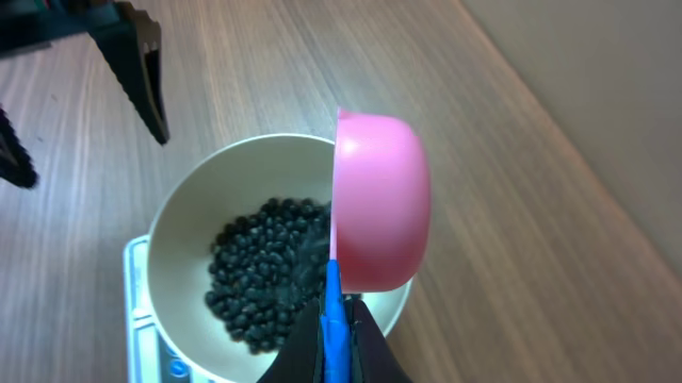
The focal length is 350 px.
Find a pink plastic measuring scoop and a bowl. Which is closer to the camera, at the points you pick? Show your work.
Pink plastic measuring scoop: pixel (382, 180), depth ≈ 12.2 cm
Bowl: pixel (275, 165), depth ≈ 27.7 cm
Comparison: 12.2 < 27.7
Closer: pink plastic measuring scoop
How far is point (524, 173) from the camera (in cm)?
36.4
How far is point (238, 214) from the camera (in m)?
0.28
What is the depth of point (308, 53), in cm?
44.5
